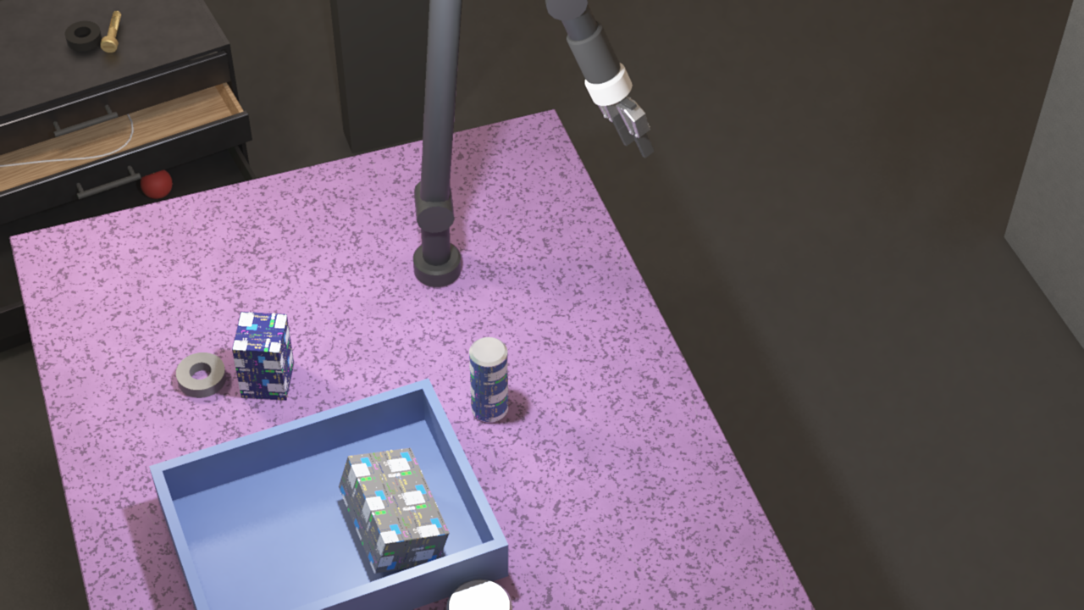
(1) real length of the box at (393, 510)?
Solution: 16 cm.
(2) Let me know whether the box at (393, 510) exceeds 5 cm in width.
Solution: Yes.
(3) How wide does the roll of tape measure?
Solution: 7 cm.
